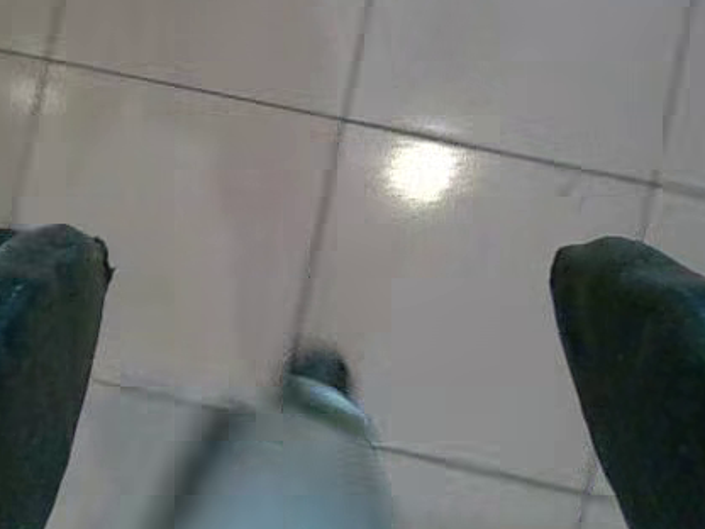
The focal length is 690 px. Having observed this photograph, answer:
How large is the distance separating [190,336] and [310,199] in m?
0.17

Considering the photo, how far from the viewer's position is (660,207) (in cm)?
69.9

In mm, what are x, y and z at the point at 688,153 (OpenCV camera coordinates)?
(325, -109, 705)

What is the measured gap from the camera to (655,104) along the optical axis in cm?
70.1

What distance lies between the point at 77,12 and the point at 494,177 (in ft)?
1.43

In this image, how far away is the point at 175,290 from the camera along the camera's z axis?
0.65 m

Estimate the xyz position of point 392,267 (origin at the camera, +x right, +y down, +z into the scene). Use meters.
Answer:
(0.036, 0.002, 0.670)

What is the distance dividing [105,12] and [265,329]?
1.132ft

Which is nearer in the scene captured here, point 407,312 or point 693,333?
point 693,333

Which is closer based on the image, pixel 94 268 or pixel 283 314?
pixel 94 268

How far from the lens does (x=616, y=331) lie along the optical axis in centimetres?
8.7

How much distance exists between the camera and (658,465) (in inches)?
3.11

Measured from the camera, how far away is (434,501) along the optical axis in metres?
0.66

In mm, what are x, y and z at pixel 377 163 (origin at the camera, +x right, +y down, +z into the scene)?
(22, -98, 671)

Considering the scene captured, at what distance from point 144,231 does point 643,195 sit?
0.48m

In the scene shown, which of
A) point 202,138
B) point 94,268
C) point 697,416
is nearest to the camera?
point 697,416

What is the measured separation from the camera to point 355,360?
662 mm

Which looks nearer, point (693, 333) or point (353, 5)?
point (693, 333)

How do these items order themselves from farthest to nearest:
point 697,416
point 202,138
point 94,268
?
1. point 202,138
2. point 94,268
3. point 697,416

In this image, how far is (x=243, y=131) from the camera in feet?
2.16

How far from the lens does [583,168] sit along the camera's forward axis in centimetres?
69.2

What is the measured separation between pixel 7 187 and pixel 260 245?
251 millimetres

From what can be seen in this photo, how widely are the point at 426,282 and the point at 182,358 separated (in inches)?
9.59
